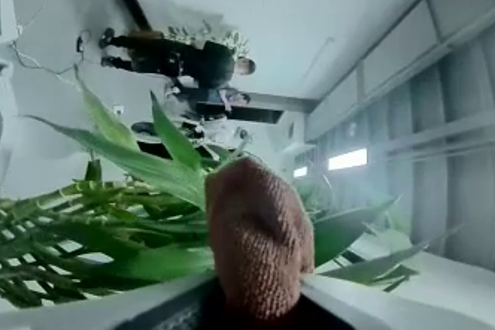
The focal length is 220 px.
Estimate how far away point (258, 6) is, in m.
2.368
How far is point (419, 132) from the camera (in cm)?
214.9
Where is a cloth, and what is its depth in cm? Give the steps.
Pixel: (260, 224)
Endpoints: (251, 157), (271, 319)
Size in the image = √((271 - 251)² + (319 - 157)²) = 163 px
True size ≈ 6.7 cm
Distance = focal length × true size / size in the image = 220 × 6.7 / 163 = 9.0 cm
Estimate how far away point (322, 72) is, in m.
3.712
